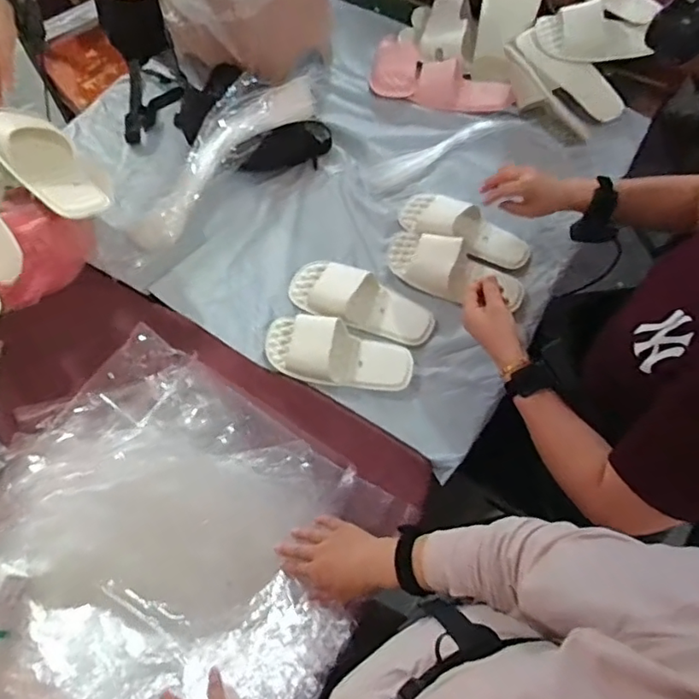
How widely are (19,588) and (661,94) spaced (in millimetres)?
1309

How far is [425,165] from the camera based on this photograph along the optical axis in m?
1.007

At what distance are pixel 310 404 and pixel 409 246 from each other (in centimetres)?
31.1

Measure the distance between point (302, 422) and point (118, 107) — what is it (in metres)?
0.718

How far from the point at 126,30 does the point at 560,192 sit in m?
0.901

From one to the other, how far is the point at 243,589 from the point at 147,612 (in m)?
0.113

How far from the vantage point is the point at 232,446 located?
0.754 metres

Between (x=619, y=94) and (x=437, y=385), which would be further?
(x=619, y=94)

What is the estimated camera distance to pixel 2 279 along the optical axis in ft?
2.437

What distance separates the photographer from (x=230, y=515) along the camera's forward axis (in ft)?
2.394

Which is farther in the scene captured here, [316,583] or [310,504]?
[310,504]

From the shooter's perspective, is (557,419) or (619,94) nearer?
(557,419)

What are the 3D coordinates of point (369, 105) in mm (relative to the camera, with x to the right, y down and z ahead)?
(39, -470, 1074)

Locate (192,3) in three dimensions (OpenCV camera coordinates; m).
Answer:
(-0.257, -0.566, 0.913)

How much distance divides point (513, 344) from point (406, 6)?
0.858m

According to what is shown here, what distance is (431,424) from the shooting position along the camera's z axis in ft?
2.693

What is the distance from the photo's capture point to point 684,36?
47.1 cm

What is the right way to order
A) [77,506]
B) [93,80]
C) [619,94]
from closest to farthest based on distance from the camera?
[77,506]
[619,94]
[93,80]

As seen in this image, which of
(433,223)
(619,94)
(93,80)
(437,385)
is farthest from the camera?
(93,80)

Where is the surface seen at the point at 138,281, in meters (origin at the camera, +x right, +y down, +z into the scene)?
(-0.340, -0.110, 0.899)

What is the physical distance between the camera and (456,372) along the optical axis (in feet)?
2.716

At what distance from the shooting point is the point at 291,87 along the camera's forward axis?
0.961 m

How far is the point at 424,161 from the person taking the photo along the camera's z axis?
1.004 metres
